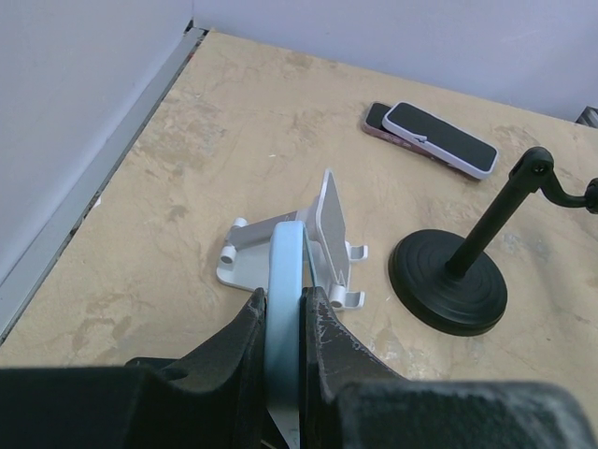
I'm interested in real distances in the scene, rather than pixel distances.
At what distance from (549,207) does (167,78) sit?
522mm

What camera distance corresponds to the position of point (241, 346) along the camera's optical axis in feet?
0.30

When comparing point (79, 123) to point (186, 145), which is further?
point (186, 145)

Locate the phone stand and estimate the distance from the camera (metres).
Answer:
(332, 224), 0.295 metres

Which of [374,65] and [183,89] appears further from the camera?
[374,65]

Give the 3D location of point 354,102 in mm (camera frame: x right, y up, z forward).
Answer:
(81, 176, 579)

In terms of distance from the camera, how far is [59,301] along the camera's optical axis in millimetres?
293

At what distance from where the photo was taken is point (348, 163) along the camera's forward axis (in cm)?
47.5

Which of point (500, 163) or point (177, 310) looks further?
point (500, 163)

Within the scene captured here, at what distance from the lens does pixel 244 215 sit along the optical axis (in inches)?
15.14

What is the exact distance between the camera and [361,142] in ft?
1.68

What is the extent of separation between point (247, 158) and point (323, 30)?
0.36 meters

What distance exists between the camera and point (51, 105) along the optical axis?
32.5 centimetres

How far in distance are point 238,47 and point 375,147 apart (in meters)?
0.28

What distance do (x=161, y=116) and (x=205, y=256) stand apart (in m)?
0.21

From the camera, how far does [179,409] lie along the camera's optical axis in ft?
0.15

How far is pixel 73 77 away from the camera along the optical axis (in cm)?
34.7

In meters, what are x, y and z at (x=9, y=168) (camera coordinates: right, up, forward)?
(-0.206, 0.039, 0.291)
